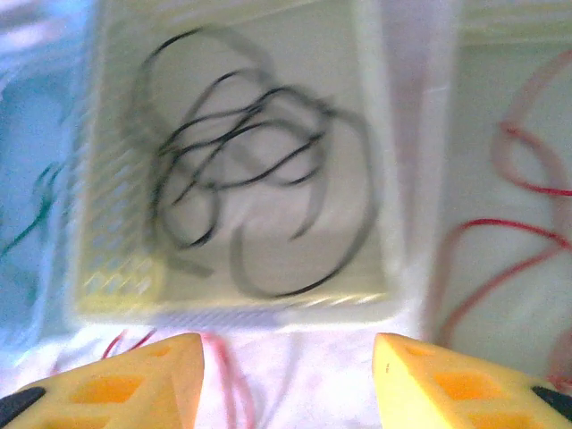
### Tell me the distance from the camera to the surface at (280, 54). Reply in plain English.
About 31.3 cm from the camera.

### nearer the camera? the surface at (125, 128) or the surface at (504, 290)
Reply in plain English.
That's the surface at (504, 290).

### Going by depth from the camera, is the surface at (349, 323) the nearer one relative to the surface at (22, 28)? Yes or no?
yes

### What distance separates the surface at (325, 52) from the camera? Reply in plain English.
Close to 30.1 cm.

